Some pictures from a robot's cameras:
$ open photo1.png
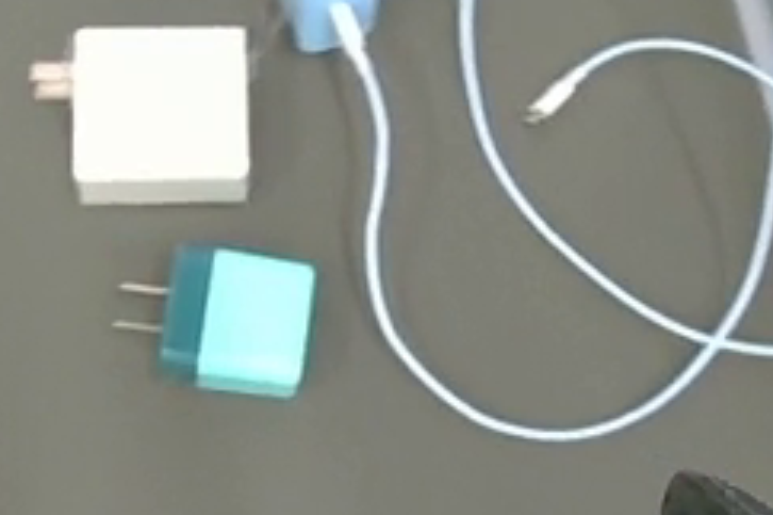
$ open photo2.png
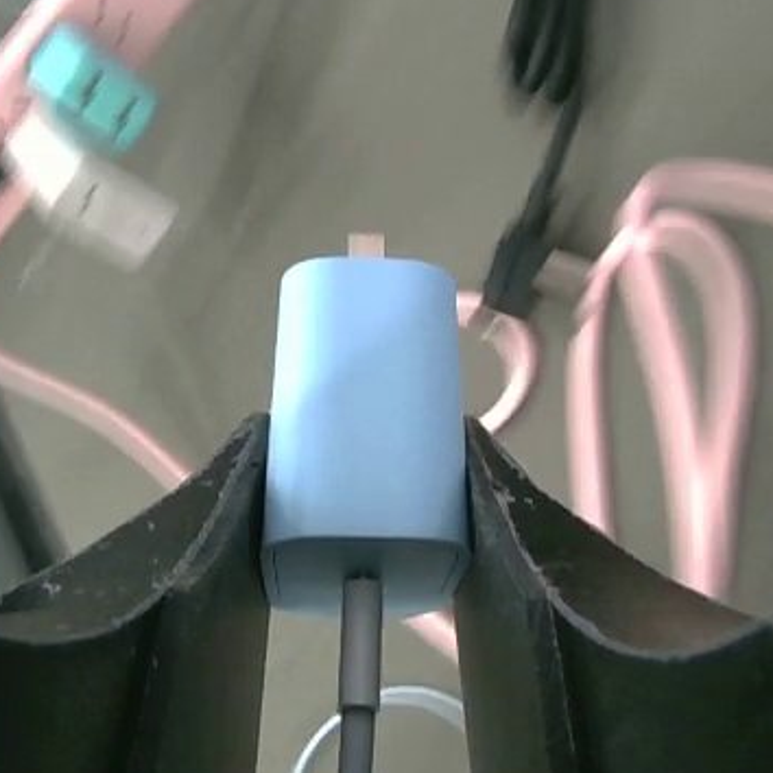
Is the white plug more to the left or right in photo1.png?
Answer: left
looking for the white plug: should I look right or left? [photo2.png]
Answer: left
